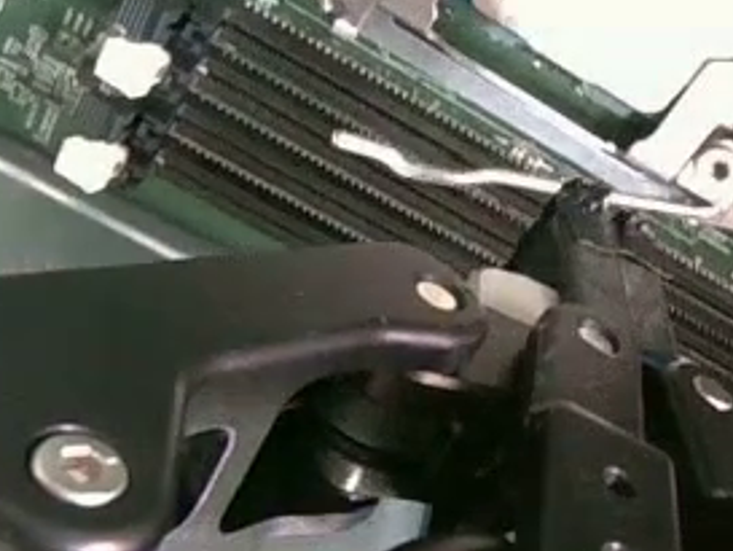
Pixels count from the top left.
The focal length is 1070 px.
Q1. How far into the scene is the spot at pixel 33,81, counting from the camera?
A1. roughly 20 centimeters

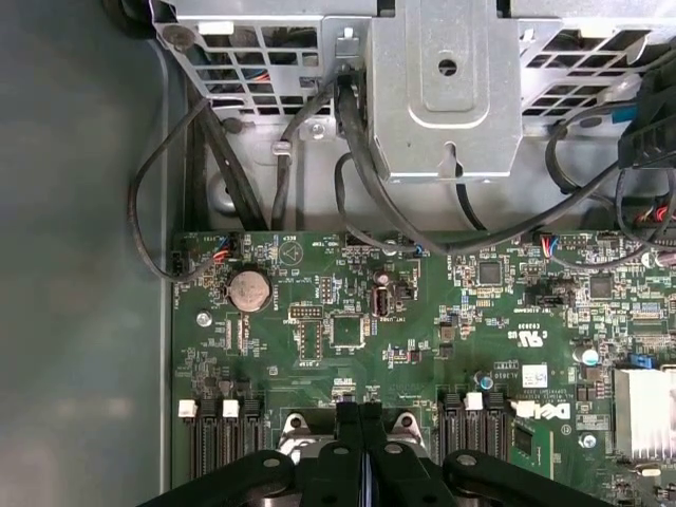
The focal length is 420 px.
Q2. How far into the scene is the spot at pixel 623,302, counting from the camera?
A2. roughly 22 centimeters

